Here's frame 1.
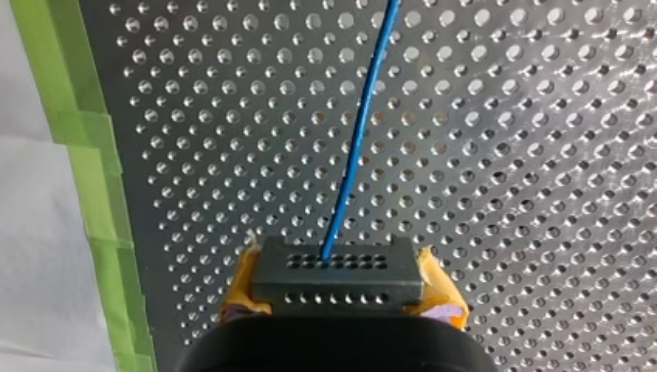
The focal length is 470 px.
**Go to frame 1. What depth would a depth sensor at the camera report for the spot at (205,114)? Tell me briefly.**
Depth: 32.7 cm.

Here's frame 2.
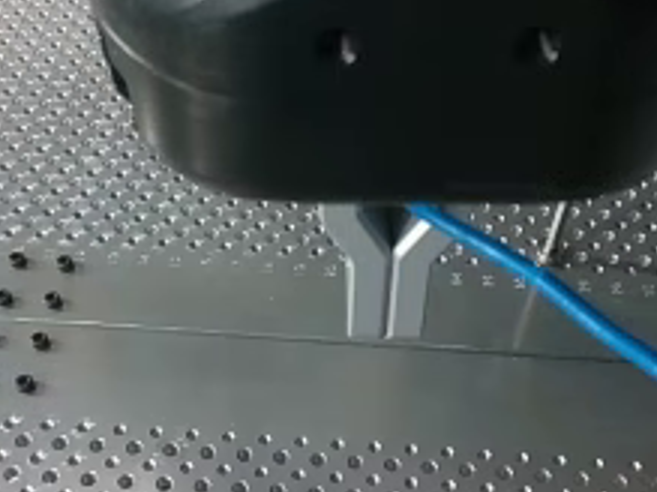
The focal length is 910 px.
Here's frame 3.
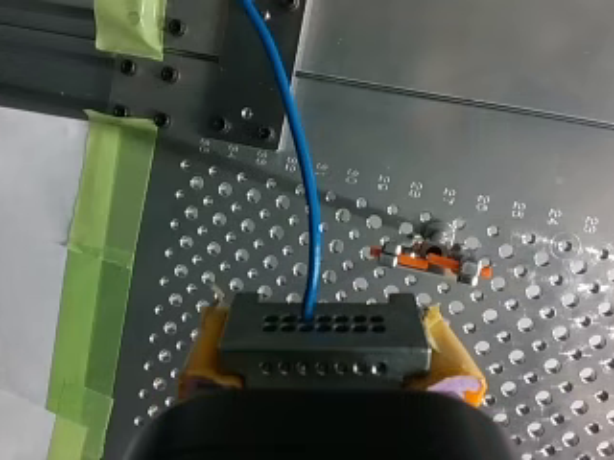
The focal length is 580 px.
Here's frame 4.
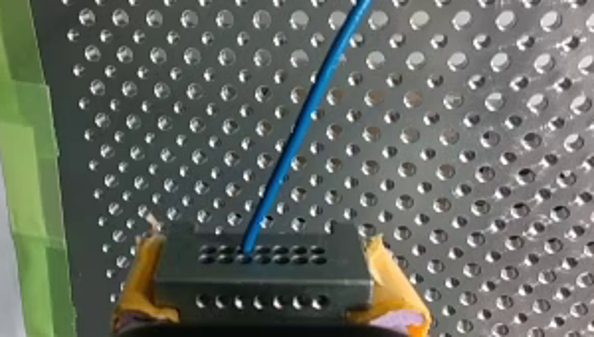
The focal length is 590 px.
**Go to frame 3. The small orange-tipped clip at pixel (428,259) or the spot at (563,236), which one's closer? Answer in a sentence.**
The small orange-tipped clip at pixel (428,259) is closer to the camera.

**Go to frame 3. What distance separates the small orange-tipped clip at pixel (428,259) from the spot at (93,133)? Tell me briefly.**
Just about 28.8 cm.

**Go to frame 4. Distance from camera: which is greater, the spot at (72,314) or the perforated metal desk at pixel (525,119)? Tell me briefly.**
The spot at (72,314), by depth.

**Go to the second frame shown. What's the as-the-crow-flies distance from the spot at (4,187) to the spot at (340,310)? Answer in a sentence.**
I get 24.9 cm.

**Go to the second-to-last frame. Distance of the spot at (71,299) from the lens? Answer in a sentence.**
It's about 40.9 cm away.

